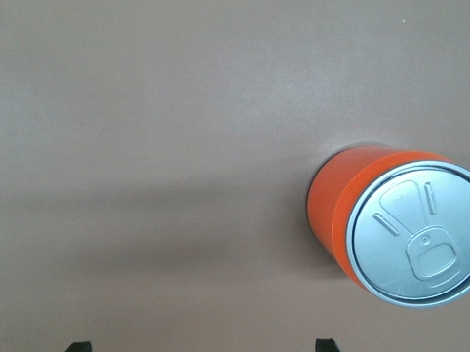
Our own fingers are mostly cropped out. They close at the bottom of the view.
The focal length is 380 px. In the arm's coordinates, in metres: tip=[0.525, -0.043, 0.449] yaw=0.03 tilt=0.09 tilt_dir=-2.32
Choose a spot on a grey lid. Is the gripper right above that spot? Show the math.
Grey lid: pixel (423, 233)
Where the gripper would land: (238, 194)
Error right in the picture ≈ 0.207 m
Error up in the picture ≈ -0.013 m
Picture right, in the arm's axes = (cos(yaw), sin(yaw)) = (cos(0.03), sin(0.03)) = (1.000, 0.030)
Picture up, in the arm's axes = (-sin(yaw), cos(yaw)) = (-0.030, 1.000)
Move = error right × picture right + error up × picture up = 0.207 × (1.000, 0.030) + (-0.013) × (-0.030, 1.000) = (0.207, -0.007) m
New position = tip + move = (0.525, -0.043) + (0.207, -0.007) = (0.732, -0.050) m
Length of the move = √(0.207² + (-0.007)²) = 0.207 m
Lined up (within 0.02 m)? 0.207 ≥ 0.02, so no
